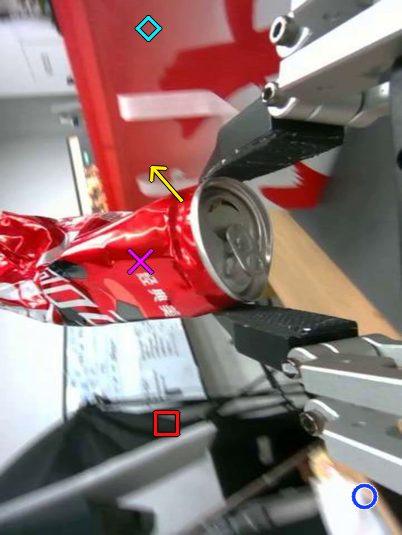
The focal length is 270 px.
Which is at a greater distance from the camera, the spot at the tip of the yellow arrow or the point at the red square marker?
The point at the red square marker
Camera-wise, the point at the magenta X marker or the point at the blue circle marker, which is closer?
The point at the magenta X marker
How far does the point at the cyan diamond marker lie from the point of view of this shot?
Roughly 10.9 inches
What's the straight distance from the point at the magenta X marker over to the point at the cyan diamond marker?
Roughly 11.5 inches
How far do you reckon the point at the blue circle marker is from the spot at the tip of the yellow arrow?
Roughly 21.7 inches
